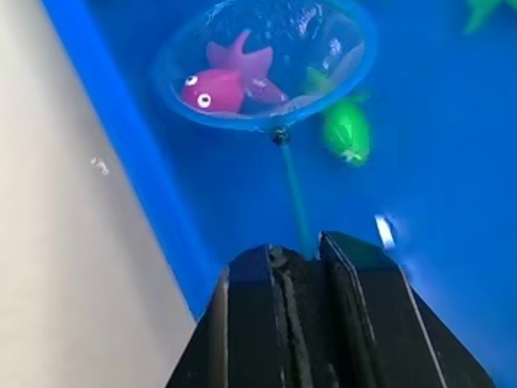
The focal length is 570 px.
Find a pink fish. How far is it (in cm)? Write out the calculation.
Location: (237, 74)
Endpoints: (184, 84), (271, 65)
Apparent size = sqrt((271 - 184)**2 + (84 - 65)**2) = 89 px
Actual size ~ 2.8 cm
Distance = focal length * actual size / apparent size = 570 * 2.8 / 89 = 17.9 cm
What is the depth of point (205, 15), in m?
0.186
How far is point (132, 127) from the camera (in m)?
0.124
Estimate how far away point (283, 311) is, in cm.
7.0
